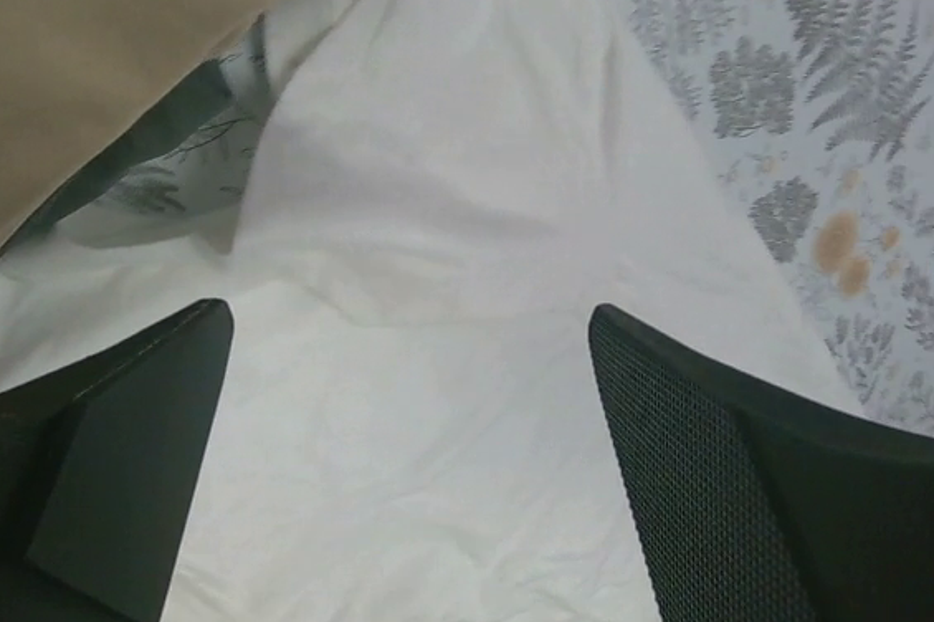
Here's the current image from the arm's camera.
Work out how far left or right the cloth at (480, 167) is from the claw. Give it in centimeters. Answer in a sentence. The left-right offset of the cloth at (480, 167) with respect to the end effector is 3.2 cm right.
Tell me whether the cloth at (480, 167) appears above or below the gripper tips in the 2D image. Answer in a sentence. The cloth at (480, 167) appears above the gripper tips in the 2D image.
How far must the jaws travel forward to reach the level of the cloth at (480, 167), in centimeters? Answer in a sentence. The axial distance from the jaws to the cloth at (480, 167) is 13.0 cm.
